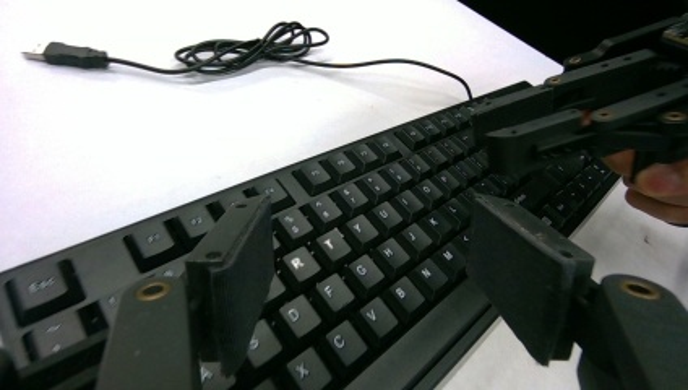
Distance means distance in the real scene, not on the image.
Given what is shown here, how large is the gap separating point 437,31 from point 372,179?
326 mm

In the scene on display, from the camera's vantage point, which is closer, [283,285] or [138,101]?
[283,285]

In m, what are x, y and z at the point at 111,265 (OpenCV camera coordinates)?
(-0.092, 0.028, 0.137)

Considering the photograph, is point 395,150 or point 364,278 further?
point 395,150

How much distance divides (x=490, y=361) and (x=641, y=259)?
0.17 meters

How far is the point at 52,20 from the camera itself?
0.26m

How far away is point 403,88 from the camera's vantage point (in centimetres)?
32.7

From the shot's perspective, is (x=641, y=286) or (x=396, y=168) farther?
(x=396, y=168)

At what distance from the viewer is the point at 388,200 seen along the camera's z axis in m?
0.20

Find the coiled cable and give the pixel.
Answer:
[244,49]

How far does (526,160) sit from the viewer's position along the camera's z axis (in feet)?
0.53

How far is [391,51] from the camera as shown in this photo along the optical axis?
0.37m

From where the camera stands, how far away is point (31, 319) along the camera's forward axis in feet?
0.39

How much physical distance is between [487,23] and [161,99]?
0.48 metres

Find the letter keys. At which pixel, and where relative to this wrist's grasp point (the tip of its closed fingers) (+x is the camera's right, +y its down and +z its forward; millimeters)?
(361, 228), offset (-1, 9, 65)

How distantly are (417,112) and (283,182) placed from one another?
16.5 centimetres

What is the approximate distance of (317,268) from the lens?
0.518ft

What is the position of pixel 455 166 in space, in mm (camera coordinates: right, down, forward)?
(74, -19, 234)

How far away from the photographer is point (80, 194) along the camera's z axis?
174 millimetres
